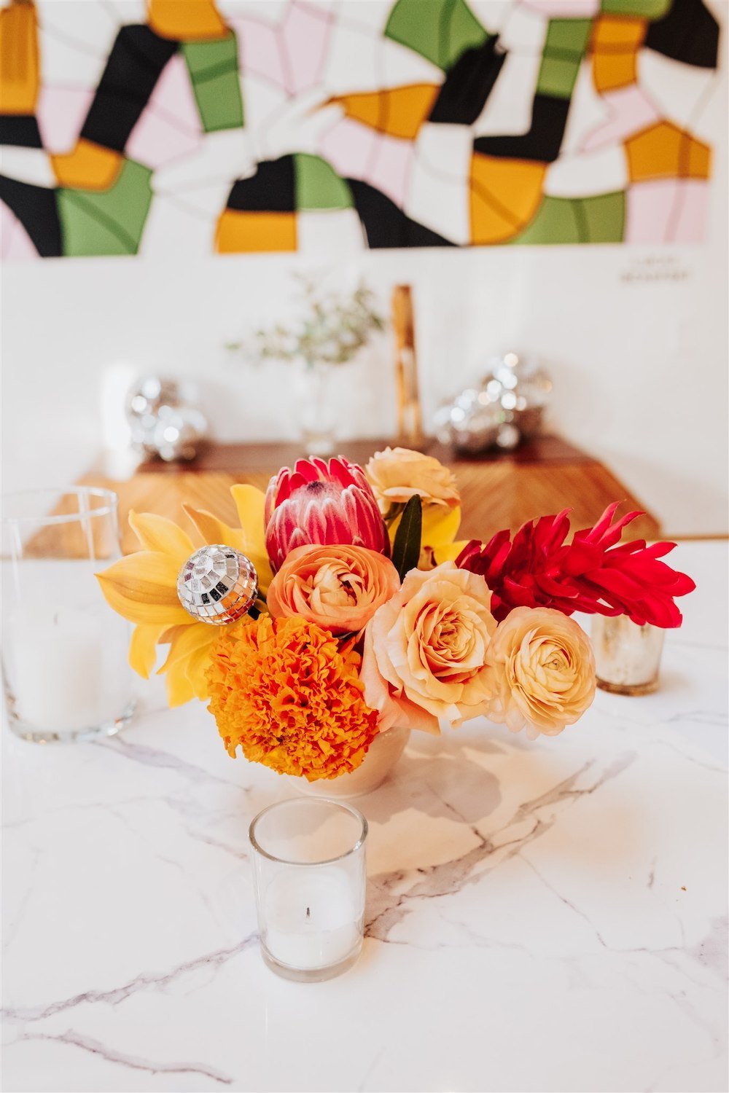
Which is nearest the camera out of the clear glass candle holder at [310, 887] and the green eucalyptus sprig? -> the clear glass candle holder
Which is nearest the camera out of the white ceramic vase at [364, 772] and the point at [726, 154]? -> the white ceramic vase at [364, 772]
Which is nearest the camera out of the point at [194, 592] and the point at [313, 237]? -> the point at [194, 592]
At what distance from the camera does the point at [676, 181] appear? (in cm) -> 104.4cm
